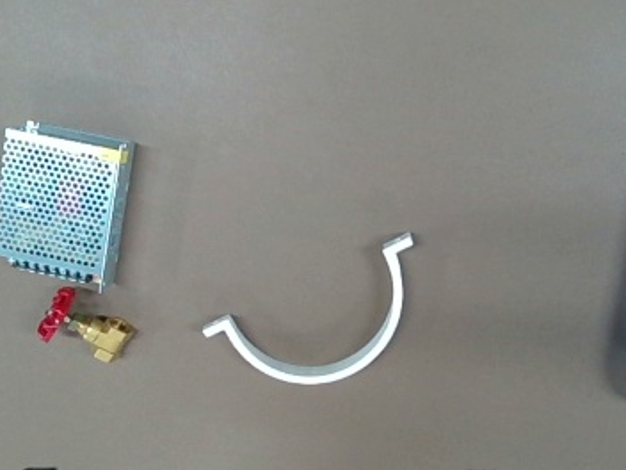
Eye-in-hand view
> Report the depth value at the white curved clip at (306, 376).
Roughly 607 millimetres.
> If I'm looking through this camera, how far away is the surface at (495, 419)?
I'd estimate 625 millimetres.
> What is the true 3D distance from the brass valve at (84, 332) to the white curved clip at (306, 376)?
It's about 201 millimetres.
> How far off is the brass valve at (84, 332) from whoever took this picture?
Its depth is about 608 millimetres.
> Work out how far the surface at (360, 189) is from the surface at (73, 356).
Best guess: 307 millimetres.
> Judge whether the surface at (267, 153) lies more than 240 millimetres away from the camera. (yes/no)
Yes.
